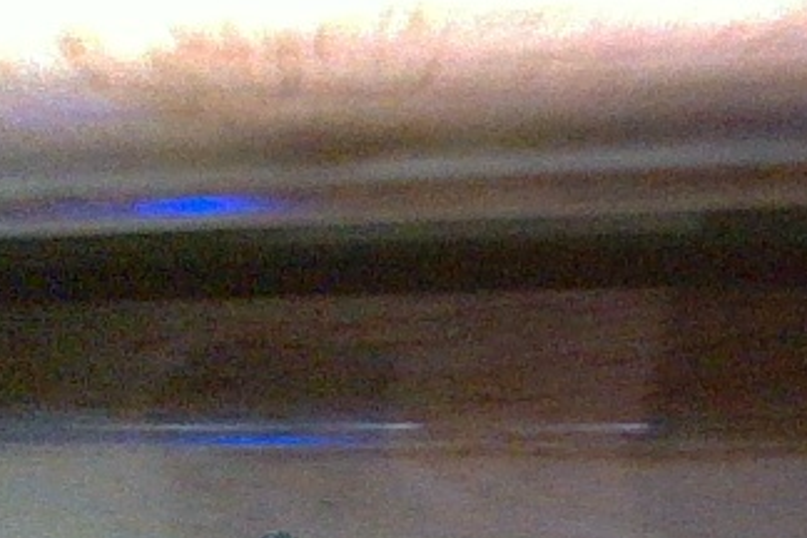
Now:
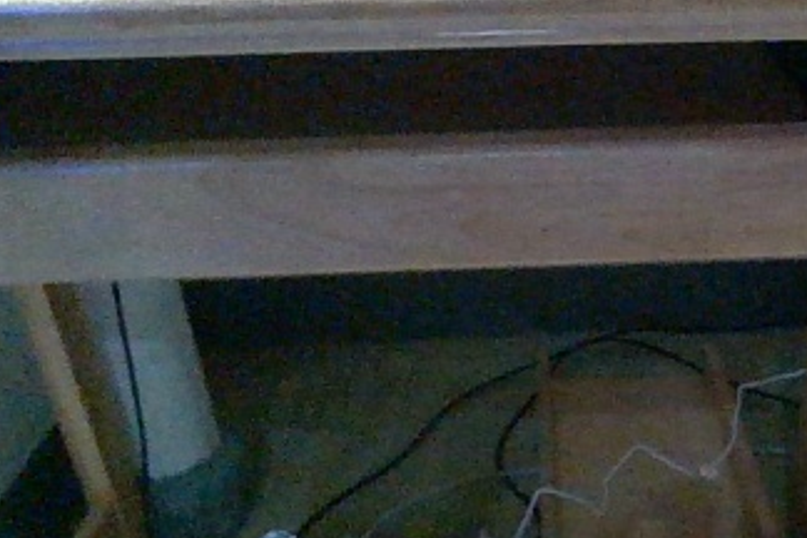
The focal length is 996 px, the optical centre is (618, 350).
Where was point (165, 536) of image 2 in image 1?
hidden
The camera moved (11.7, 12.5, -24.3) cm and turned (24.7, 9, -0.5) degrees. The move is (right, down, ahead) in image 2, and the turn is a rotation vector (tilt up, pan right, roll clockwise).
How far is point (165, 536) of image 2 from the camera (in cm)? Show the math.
Match in image 1: hidden, so can't triangulate
Estimated depth ≈ 104.6 cm
